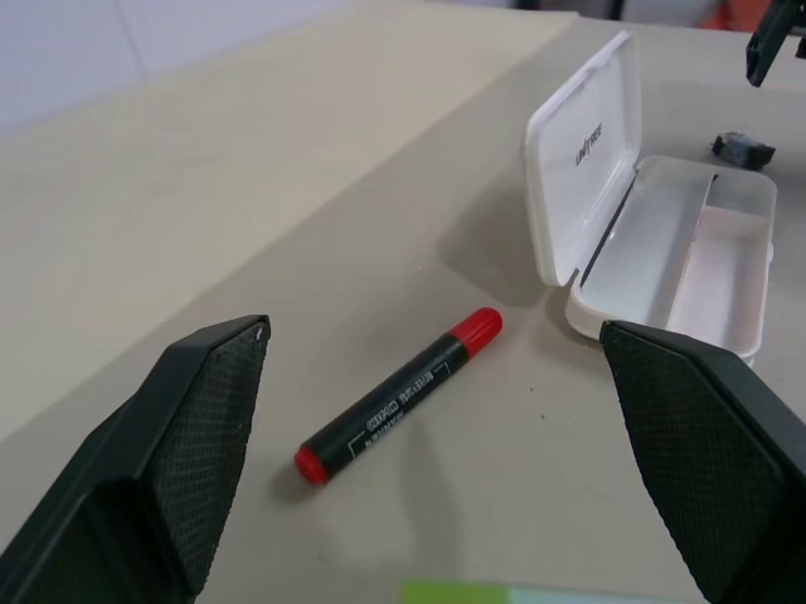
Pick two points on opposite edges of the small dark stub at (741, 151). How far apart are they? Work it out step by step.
Physical size ~ 3.8 cm
Opposite edges: (716, 140), (767, 163)
Size in pixels = sqrt((767 - 716)**2 + (163 - 140)**2) = 56 px
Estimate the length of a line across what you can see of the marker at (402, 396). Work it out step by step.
Physical size ~ 1.6 cm
Opposite edges: (387, 378), (411, 408)
Size in pixels = sqrt((411 - 387)**2 + (408 - 378)**2) = 38 px
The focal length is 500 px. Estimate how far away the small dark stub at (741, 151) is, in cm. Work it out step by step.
Depth = focal length * physical size / size in pixels = 500 * 3.8 / 56 = 33.9 cm
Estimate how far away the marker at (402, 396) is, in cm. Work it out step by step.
Depth = focal length * physical size / size in pixels = 500 * 1.6 / 38 = 21.1 cm
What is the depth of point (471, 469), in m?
0.190
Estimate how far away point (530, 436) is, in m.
0.200
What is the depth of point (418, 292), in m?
0.270
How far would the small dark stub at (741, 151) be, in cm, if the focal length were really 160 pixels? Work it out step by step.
Depth = focal length * physical size / size in pixels = 160 * 3.8 / 56 = 10.9 cm
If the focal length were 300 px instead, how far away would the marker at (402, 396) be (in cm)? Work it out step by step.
Depth = focal length * physical size / size in pixels = 300 * 1.6 / 38 = 12.6 cm
